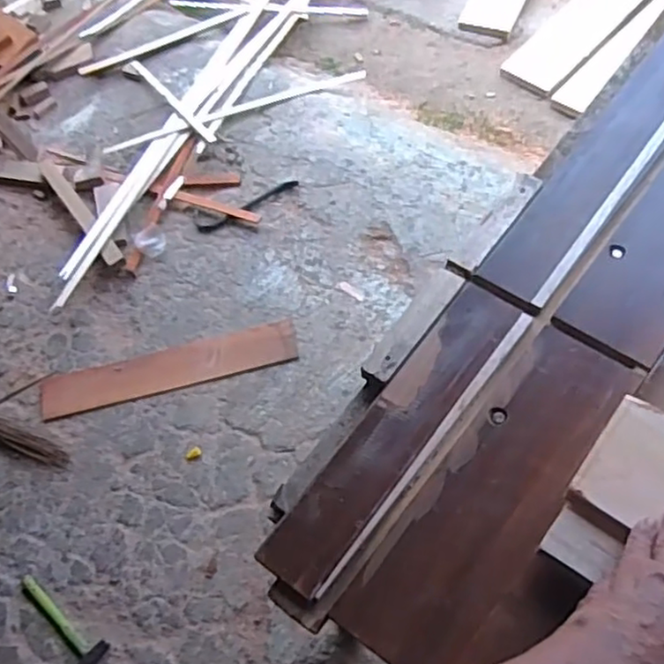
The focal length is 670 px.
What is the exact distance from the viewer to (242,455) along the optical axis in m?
1.47

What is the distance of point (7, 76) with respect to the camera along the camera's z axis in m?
2.07

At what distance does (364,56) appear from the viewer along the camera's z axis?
220.3cm

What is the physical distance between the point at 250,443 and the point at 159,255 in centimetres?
59.5

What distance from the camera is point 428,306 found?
2.221ft

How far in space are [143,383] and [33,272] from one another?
0.48 meters

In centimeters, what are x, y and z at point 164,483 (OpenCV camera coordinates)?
(-36.9, 33.5, 145.3)

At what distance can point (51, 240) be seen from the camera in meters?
1.80

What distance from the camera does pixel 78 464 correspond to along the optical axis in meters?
1.49

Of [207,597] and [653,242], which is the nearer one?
[653,242]

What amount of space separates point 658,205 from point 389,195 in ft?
3.68

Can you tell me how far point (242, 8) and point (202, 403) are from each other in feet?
4.64

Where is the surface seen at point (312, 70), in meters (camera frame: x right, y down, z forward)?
(-0.060, -0.814, 2.166)

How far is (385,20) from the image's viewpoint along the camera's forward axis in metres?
2.27

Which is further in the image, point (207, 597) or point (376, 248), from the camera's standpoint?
point (376, 248)

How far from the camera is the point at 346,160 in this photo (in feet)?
6.11

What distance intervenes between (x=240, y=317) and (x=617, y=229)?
109.1cm

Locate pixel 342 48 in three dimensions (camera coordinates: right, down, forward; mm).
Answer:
(34, -901, 2216)

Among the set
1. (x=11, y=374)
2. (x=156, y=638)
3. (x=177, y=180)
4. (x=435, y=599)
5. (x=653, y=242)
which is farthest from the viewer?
(x=177, y=180)

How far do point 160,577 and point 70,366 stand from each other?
58.6 cm

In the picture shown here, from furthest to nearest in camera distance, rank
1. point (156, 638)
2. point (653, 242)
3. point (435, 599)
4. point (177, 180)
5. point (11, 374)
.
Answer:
point (177, 180) → point (11, 374) → point (156, 638) → point (653, 242) → point (435, 599)

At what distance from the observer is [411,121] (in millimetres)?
1978

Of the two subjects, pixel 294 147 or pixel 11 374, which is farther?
pixel 294 147
